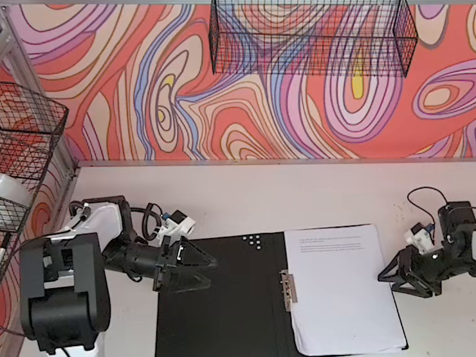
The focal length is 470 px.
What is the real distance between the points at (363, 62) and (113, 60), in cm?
55.7
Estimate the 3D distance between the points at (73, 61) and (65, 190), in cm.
35.6
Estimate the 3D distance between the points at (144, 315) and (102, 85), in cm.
54.0
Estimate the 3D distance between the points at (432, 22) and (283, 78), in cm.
34.4
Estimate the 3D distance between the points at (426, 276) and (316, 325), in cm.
23.4
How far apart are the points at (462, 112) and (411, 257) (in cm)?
46.7
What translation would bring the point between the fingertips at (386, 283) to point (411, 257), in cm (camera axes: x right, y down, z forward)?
2.8, -6.3, -8.5
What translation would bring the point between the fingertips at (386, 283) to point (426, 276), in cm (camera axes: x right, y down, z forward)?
5.5, -2.8, -9.2
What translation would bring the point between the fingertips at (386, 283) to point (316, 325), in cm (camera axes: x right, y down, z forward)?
-15.2, 7.5, -5.7
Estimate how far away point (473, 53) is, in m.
1.065
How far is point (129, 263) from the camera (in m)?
0.812
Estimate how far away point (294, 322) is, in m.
0.940
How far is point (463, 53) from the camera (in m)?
1.046
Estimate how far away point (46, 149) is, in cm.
81.7
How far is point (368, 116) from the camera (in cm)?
118.3
